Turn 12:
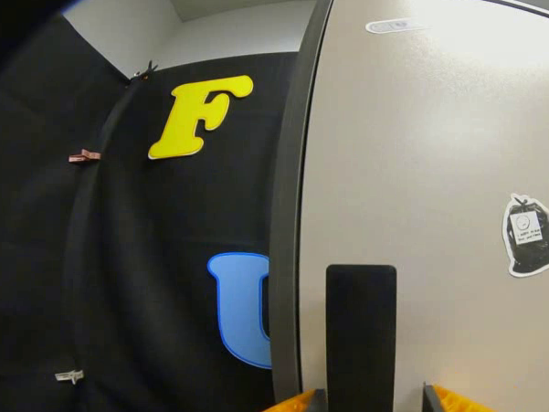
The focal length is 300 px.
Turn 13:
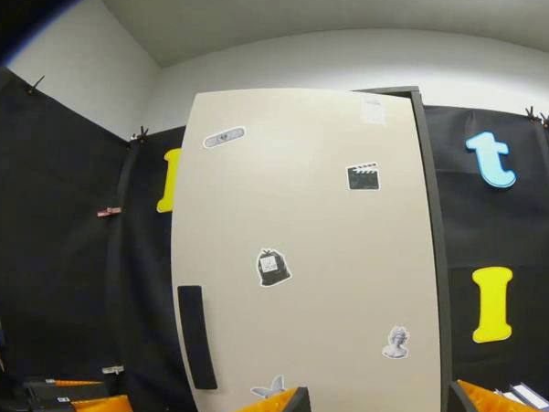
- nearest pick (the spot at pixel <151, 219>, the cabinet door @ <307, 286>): the cabinet door @ <307, 286>
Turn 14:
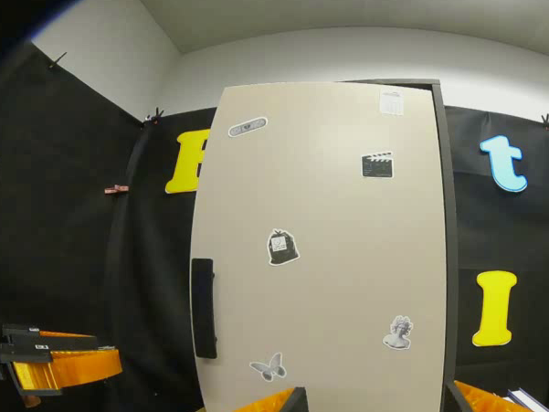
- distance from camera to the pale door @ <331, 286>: 12 in
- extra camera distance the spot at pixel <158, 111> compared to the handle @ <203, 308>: 40 in
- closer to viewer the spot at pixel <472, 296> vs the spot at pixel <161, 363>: the spot at pixel <472, 296>
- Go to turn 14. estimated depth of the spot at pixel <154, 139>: 48 in
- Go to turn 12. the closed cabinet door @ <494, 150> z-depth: 5 in
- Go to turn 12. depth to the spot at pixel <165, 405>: 21 in
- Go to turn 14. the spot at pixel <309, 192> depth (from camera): 14 in
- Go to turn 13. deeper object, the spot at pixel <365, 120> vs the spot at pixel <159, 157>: the spot at pixel <159, 157>
